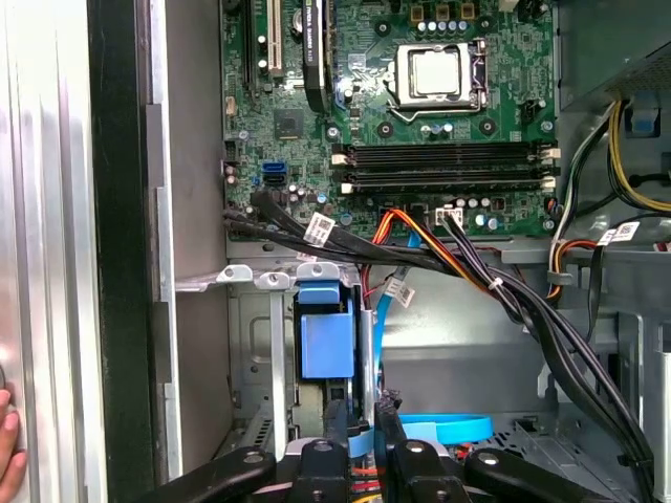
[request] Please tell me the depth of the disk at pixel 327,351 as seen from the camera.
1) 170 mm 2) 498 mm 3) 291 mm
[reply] 1)
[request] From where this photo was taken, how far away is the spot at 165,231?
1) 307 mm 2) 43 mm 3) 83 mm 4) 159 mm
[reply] 4)
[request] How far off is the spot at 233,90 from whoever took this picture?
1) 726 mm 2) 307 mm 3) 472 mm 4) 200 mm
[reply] 2)
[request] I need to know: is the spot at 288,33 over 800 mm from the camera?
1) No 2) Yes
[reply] 1)
